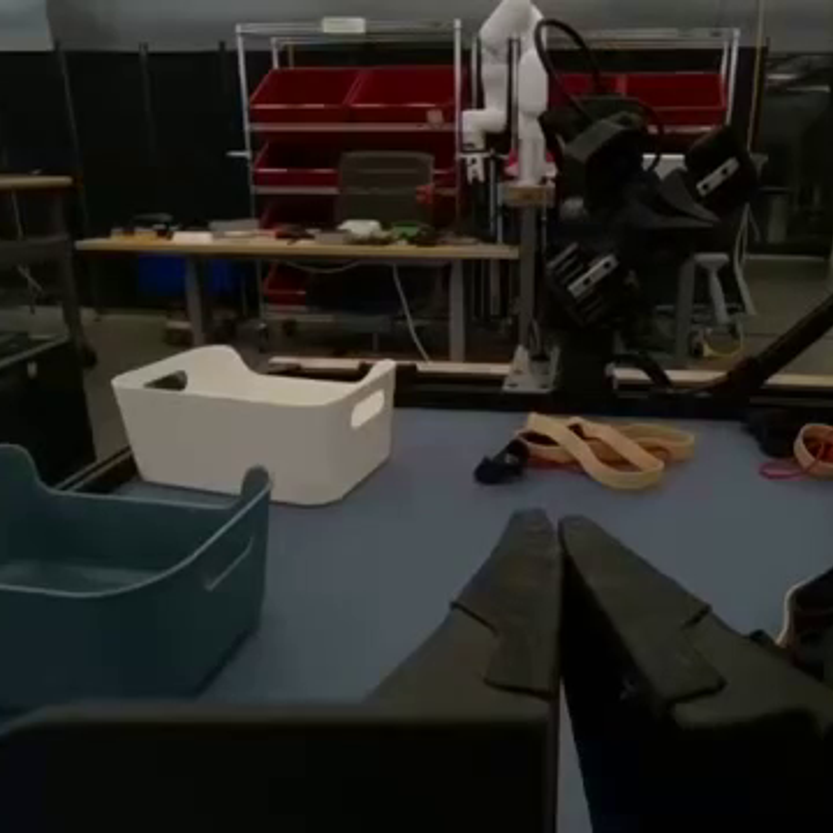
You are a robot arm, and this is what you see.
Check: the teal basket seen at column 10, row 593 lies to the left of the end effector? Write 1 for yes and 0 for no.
1
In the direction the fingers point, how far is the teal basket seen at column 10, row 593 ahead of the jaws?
Estimated 15.9 cm.
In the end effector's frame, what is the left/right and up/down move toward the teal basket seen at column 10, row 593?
Shift 20.5 cm left and 11.0 cm down.
